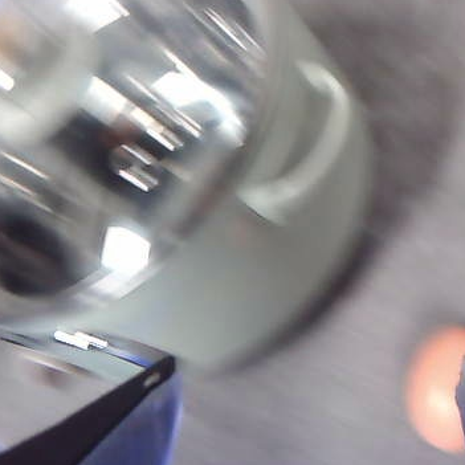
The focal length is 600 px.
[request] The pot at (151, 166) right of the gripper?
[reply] Nope.
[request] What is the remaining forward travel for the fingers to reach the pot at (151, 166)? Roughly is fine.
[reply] Roughly 29 cm.
